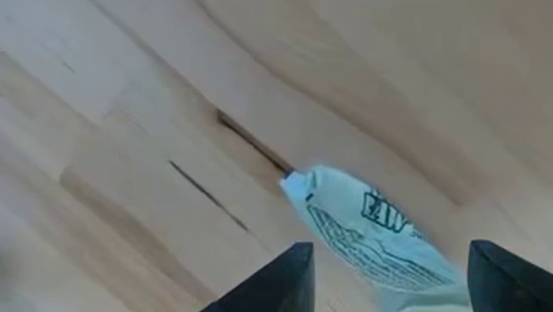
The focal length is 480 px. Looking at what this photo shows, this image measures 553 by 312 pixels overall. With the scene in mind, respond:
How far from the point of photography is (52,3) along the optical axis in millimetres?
133

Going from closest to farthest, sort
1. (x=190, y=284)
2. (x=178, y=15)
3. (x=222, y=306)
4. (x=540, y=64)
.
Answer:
1. (x=222, y=306)
2. (x=540, y=64)
3. (x=178, y=15)
4. (x=190, y=284)

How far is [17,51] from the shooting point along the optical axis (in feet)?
0.461

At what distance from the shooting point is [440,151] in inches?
4.61

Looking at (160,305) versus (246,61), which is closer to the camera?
(246,61)

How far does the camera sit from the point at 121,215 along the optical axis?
0.148 m

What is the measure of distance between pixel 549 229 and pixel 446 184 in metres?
0.030

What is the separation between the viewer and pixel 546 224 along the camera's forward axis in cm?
11.5

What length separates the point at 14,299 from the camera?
0.559 ft

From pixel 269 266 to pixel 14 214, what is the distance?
0.337 feet

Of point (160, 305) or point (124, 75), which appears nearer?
point (124, 75)

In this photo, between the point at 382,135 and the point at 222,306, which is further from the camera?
the point at 382,135

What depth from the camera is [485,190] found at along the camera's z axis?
117 millimetres

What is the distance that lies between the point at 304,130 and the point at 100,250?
7.6 centimetres

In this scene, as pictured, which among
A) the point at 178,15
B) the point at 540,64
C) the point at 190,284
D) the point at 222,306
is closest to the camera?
the point at 222,306

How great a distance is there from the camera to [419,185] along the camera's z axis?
0.398 ft

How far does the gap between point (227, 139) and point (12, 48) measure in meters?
0.062

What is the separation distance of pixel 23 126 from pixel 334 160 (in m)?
0.089

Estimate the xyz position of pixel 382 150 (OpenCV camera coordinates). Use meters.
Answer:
(0.027, -0.002, 0.121)

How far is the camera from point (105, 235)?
152mm

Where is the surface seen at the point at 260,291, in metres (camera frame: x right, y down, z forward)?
(-0.002, 0.022, 0.079)

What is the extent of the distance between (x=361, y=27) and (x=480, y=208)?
0.055 m

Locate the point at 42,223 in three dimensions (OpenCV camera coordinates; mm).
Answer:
(-70, 21, 157)
